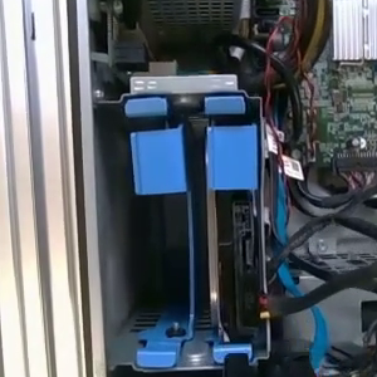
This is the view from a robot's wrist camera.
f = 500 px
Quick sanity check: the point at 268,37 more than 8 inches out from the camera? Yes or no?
yes
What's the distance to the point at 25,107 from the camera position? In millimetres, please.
365 millimetres
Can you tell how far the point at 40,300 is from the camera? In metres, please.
0.362 metres
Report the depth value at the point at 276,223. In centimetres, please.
27.0 centimetres
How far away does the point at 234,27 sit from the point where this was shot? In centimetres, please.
30.2 centimetres
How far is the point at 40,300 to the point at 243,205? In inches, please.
8.3 inches
